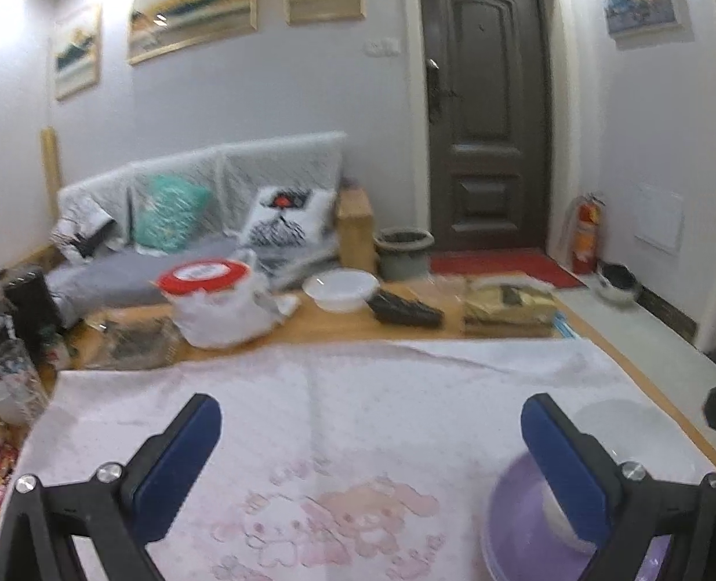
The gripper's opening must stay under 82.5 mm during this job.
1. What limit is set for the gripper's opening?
Under 82.5 mm
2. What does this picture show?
A robot gripper is over a table with a pink cartoon-print cloth and various containers and bags, in a living room with a sofa, a dark door and a fire extinguisher.
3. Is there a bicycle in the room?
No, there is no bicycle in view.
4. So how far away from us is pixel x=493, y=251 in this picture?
223 cm.
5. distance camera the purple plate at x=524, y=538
22 cm.
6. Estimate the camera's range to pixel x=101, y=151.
160 cm.
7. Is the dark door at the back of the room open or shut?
Shut
